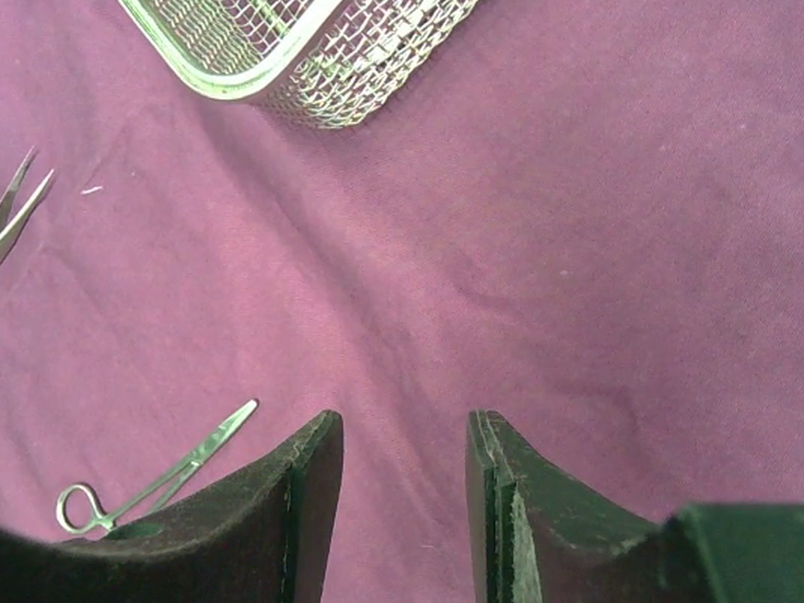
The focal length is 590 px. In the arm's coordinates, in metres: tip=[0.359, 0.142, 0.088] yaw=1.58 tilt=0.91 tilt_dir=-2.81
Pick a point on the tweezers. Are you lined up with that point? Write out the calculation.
Tweezers: pixel (0, 234)
Where the gripper would land if it went straight down: (479, 394)
Error right in the image ≈ -0.253 m
Error up in the image ≈ 0.071 m
Image right, in the arm's axes = (cos(yaw), sin(yaw)) = (cos(1.58), sin(1.58)) = (-0.009, 1.000)
Image up, in the arm's axes = (-sin(yaw), cos(yaw)) = (-1.000, -0.009)
Move = error right · image right + error up · image up = -0.253 · (-0.009, 1.000) + 0.071 · (-1.000, -0.009) = (-0.069, -0.254) m
New position = tip + move = (0.359, 0.142) + (-0.069, -0.254) = (0.290, -0.112) m
Length of the move = √((-0.069)² + (-0.254)²) = 0.263 m
Lined up (within 0.02 m)? 0.263 ≥ 0.02, so no
